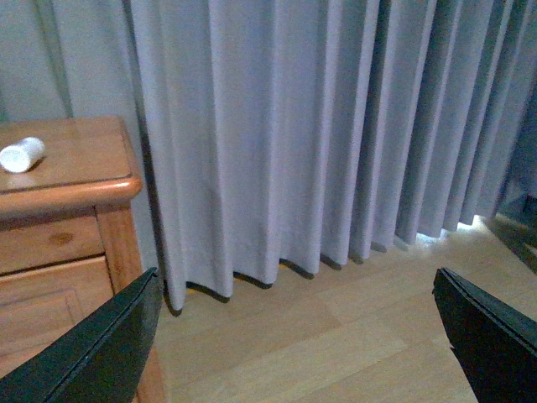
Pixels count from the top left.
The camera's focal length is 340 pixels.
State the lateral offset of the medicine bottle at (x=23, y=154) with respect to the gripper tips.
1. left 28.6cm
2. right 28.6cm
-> 1. left 28.6cm
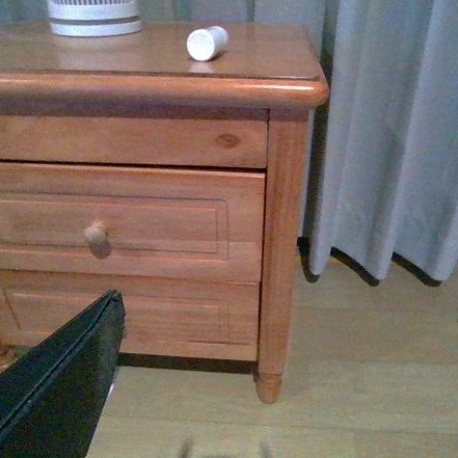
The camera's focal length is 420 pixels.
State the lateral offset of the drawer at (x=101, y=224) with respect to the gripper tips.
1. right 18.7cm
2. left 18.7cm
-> 2. left 18.7cm
